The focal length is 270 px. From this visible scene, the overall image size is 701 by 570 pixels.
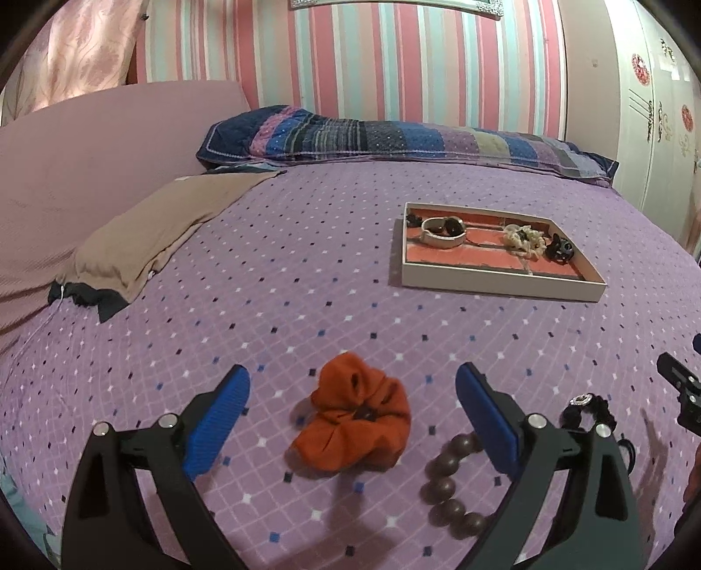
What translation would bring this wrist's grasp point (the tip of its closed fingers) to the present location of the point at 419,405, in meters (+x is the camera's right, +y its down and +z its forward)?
(0.059, 0.066, 0.080)

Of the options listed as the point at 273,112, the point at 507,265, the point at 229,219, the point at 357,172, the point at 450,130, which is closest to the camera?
the point at 507,265

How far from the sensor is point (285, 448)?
18.2 cm

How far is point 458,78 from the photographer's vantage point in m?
1.24

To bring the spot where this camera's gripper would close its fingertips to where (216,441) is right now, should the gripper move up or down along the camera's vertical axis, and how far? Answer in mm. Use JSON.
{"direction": "down", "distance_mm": 20}

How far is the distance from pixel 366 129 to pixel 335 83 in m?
0.67

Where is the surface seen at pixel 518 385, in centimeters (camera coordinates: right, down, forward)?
(16.1, 9.4, 21.2)

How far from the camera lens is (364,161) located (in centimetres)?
102.3

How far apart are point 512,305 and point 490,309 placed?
0.04 m

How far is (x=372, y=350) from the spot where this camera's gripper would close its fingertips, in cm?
13.7

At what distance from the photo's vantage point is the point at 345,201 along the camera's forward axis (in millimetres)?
627

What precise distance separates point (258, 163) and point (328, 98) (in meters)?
0.80

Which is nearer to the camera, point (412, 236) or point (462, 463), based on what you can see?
point (462, 463)

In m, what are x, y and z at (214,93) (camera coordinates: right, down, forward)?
(-0.764, -1.092, 1.080)

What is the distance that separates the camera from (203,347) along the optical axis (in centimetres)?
27.1

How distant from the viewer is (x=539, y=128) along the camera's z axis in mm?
1315

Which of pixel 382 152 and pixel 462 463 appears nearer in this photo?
pixel 462 463

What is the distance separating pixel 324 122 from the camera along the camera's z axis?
125.9 centimetres

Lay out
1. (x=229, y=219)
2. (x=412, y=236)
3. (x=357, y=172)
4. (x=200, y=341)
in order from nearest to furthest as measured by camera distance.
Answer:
(x=200, y=341) → (x=412, y=236) → (x=229, y=219) → (x=357, y=172)

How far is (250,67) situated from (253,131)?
76.3cm

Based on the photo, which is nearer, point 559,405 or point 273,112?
point 559,405

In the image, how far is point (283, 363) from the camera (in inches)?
9.97

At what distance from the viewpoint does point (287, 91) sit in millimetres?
1396

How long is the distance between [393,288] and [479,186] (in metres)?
0.59

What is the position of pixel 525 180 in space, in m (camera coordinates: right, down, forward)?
(0.685, -0.419, 0.839)

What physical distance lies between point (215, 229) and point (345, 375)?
0.53m

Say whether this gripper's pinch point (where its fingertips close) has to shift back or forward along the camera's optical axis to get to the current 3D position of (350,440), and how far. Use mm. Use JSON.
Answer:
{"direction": "forward", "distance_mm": 20}
